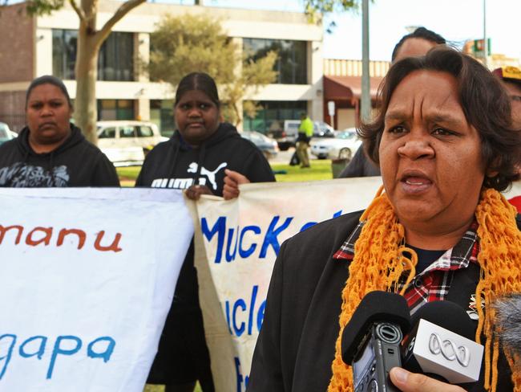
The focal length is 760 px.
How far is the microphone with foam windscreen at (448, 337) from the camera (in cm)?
124.0
